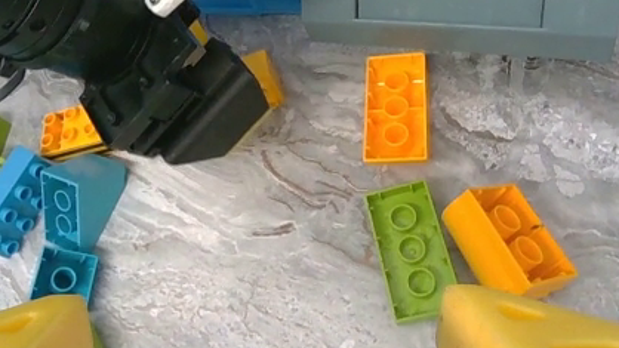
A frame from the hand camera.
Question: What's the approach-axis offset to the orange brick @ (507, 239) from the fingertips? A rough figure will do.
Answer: approximately 133 millimetres

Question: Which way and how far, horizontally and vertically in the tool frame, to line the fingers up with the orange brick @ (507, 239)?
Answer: right: 109 millimetres, down: 92 millimetres

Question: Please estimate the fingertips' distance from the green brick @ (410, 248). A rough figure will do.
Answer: approximately 200 millimetres

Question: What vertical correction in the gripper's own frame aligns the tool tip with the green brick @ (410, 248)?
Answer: down: 111 millimetres

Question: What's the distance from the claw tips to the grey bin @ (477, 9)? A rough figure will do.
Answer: approximately 229 millimetres

